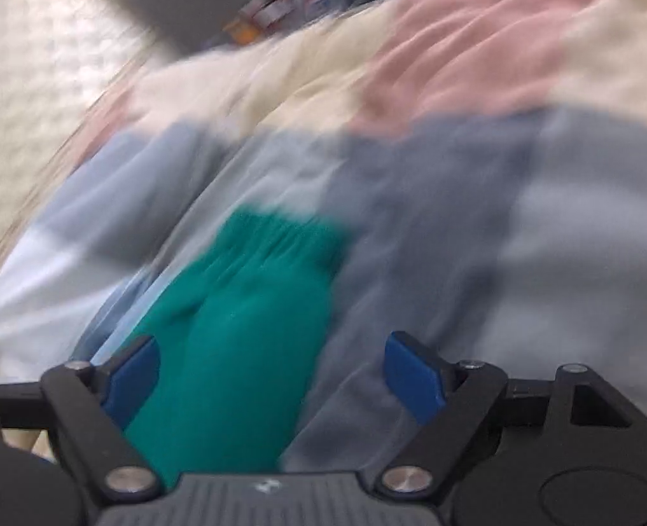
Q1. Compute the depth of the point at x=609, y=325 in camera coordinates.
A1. 108 mm.

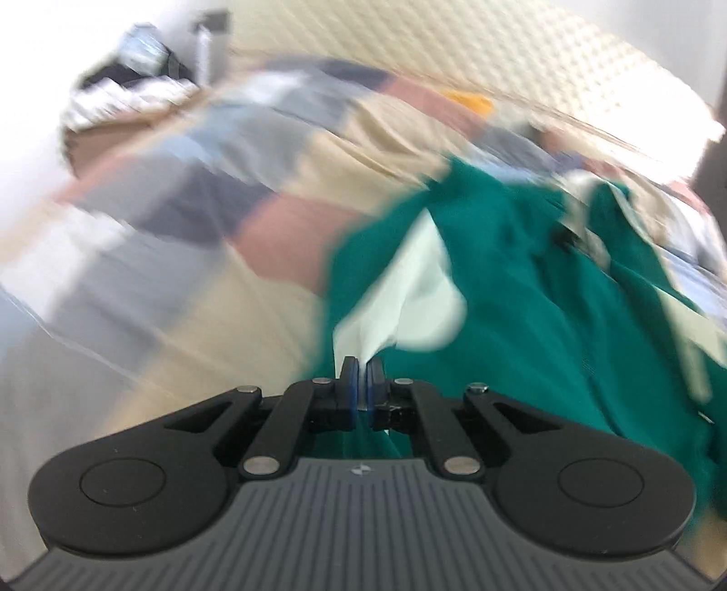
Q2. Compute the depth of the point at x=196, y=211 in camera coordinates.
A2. 417 mm.

